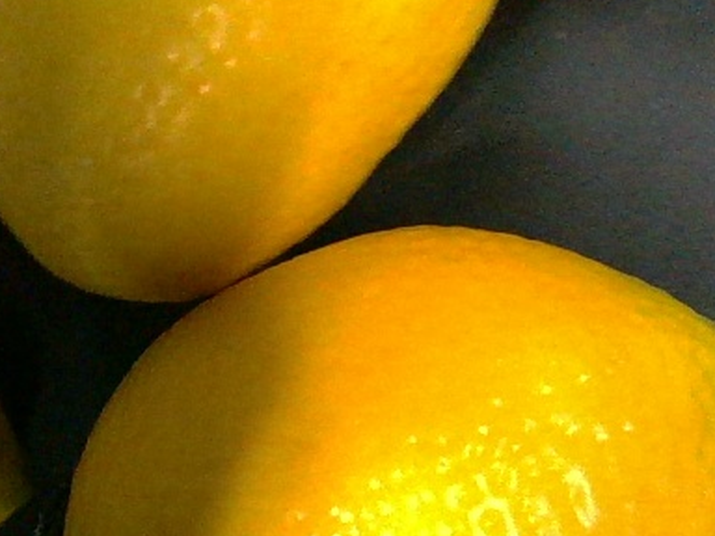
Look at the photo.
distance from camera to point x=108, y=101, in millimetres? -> 69mm, roughly.
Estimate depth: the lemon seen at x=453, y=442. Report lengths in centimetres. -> I'd say 6.2cm.
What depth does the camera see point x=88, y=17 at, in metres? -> 0.067m or so.
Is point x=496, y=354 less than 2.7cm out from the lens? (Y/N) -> N
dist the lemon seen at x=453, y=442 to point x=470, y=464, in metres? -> Around 0.002m.
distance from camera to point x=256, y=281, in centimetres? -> It's about 8.0cm away.
